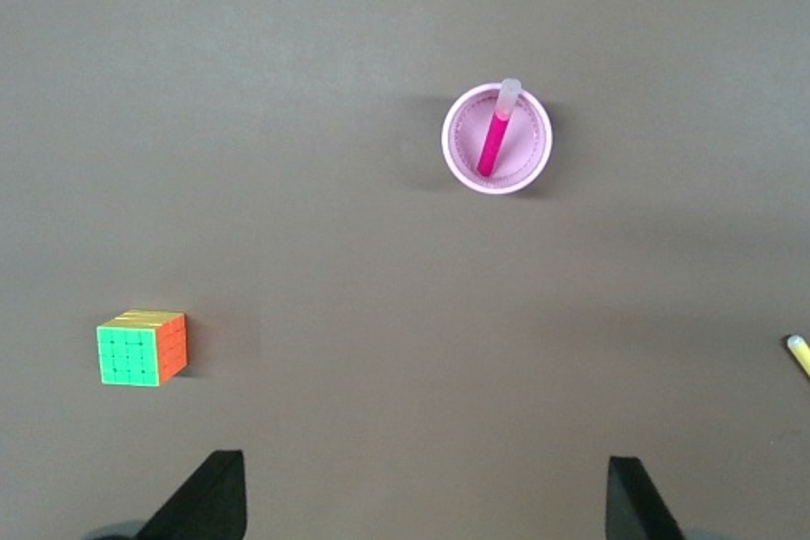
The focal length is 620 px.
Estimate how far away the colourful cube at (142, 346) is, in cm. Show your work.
Real size ≈ 7.8 cm
Endpoints: (142, 310), (142, 385)
Apparent size = 385 − 310 = 75 px
Depth = focal length × real size / apparent size = 620 × 7.8 / 75 = 64.5 cm
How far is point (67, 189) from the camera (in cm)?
62.9
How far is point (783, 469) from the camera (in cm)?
65.2
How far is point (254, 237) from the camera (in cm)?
63.0
